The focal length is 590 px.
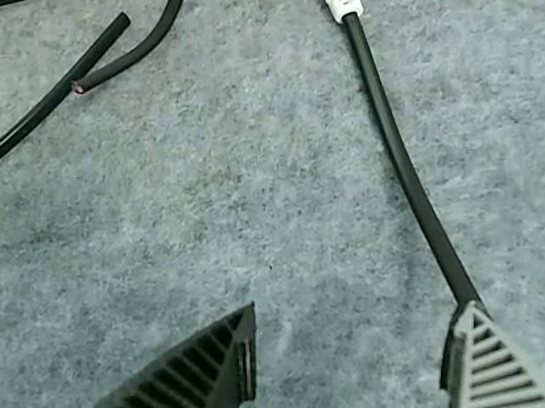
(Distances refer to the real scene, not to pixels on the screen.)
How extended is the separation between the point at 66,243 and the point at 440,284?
0.120m

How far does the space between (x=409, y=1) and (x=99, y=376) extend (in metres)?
0.154

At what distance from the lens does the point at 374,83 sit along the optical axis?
18.7 centimetres

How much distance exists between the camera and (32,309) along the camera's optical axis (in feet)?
0.632

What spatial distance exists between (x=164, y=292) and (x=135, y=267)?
0.55 inches

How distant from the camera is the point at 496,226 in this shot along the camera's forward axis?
0.162 m

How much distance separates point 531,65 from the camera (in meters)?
0.179

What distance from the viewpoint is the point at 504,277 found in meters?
0.156

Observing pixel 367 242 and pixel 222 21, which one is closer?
pixel 367 242

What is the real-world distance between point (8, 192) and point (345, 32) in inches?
5.09

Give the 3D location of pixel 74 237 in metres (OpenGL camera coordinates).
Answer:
(-0.066, -0.011, -0.199)

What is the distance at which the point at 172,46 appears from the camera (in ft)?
0.720

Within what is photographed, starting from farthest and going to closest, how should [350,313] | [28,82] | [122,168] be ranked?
[28,82]
[122,168]
[350,313]

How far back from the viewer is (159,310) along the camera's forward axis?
0.590 ft

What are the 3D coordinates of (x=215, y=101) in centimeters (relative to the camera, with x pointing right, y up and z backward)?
(-1.9, 3.5, -20.5)

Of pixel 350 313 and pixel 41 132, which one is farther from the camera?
pixel 41 132

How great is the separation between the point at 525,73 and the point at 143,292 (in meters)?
0.133

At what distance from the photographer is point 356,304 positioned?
0.537ft

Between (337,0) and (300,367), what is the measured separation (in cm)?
11.9

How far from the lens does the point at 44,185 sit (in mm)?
211

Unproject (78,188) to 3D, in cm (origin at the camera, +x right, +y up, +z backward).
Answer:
(-6.6, 0.5, -20.6)

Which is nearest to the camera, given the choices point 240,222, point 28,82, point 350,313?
point 350,313

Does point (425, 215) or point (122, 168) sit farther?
point (122, 168)
